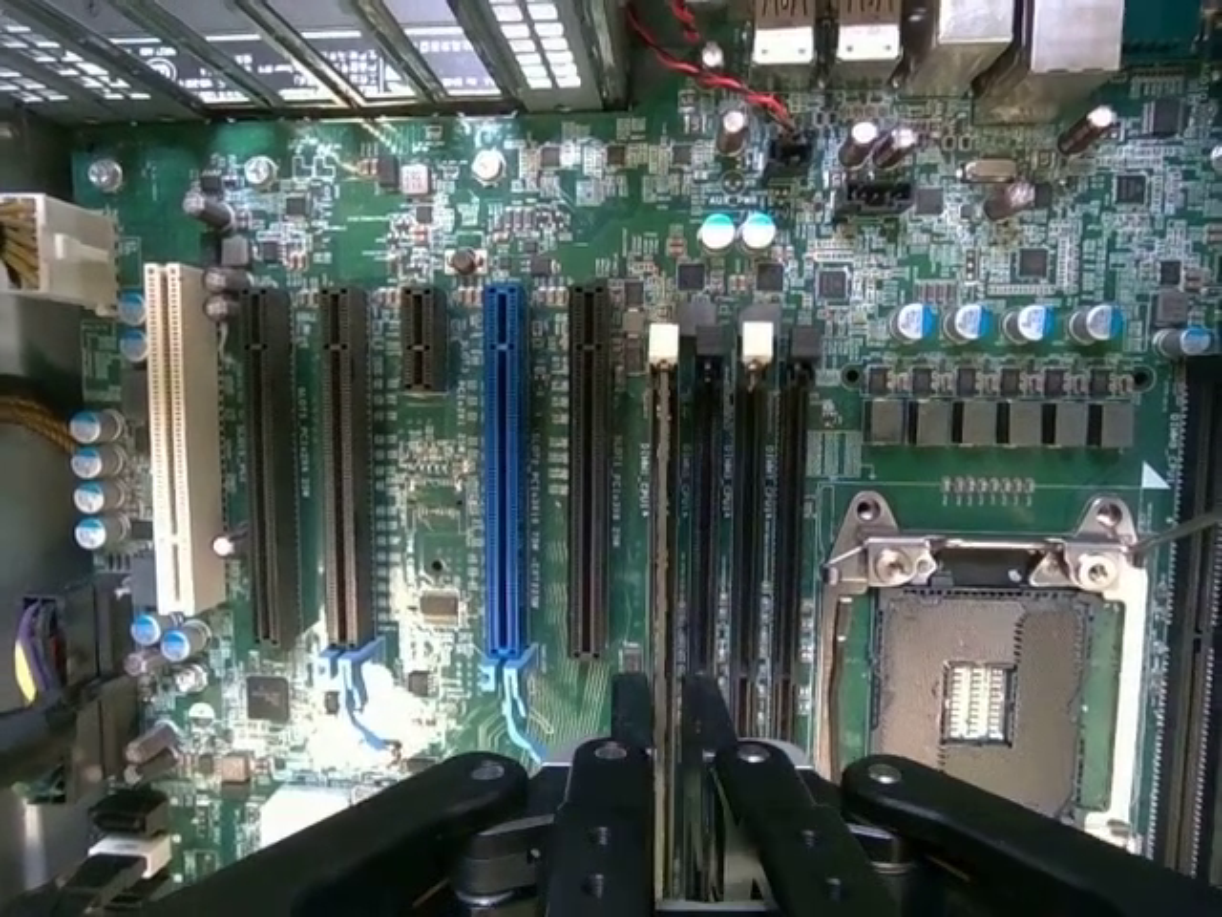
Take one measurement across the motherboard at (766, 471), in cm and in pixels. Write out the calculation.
Physical size ~ 26.7 cm
Edges: (91, 493), (1179, 458)
Apparent size = sqrt((1179 - 91)**2 + (493 - 458)**2) = 1089 px
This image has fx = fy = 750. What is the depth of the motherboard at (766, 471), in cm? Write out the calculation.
Distance from the camera = focal length * physical size / apparent size = 750 * 26.7 / 1089 = 18.4 cm
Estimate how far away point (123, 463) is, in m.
0.196
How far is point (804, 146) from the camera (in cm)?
16.0
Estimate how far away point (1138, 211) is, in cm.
17.1
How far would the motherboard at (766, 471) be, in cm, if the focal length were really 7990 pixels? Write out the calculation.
Distance from the camera = focal length * physical size / apparent size = 7990 * 26.7 / 1089 = 195.9 cm
